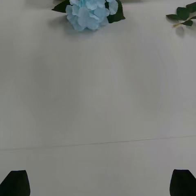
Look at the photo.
Q: Of the surface at <107, 23> and the blue flower @ <92, 3>, which one is farther from the camera?
A: the surface at <107, 23>
Q: the surface at <184, 14> further from lens than the surface at <52, 132>
(yes/no)
A: yes
Q: Distance between the blue flower @ <92, 3> and the surface at <94, 124> please
[centimetres]
A: 30.8 cm
Q: What is the distance between the camera and the surface at <18, 38> (centimetres)?
A: 47.1 cm
Q: Measured from the camera, is the surface at <94, 124> farther than the surface at <59, 45>? (yes/no)
A: no
Q: Guess how far the surface at <126, 26> is from the lens. [centimetres]
A: 46.7 cm
